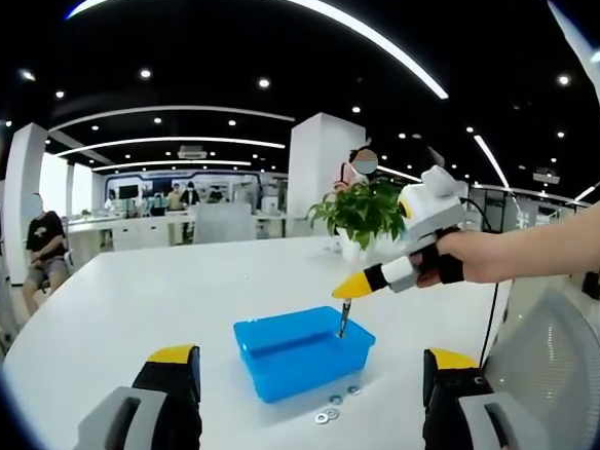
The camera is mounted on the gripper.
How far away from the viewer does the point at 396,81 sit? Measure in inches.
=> ~82.7 inches.
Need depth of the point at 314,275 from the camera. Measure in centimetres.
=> ~65.8 centimetres.
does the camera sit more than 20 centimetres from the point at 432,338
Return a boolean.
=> True
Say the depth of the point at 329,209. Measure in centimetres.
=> ~83.9 centimetres.
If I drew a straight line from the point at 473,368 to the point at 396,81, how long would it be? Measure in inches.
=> ~118.1 inches.
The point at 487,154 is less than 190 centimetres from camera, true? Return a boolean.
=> False
